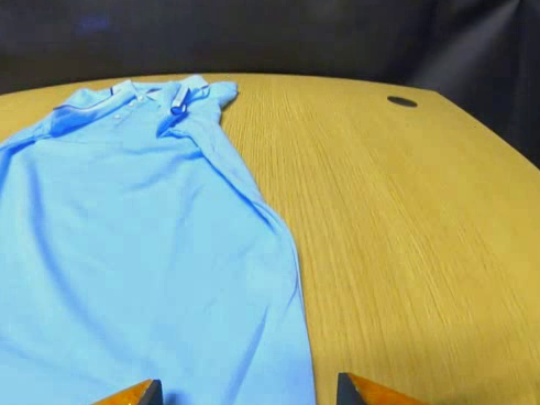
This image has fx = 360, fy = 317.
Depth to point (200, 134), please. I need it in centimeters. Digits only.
37.0
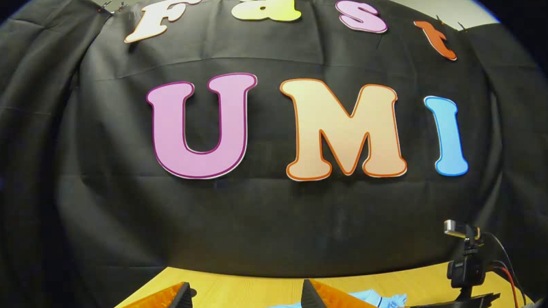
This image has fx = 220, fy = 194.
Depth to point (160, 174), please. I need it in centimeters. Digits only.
52.3
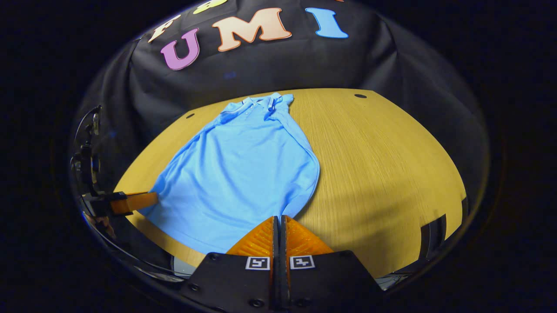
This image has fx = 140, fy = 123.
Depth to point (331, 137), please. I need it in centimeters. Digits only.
28.6
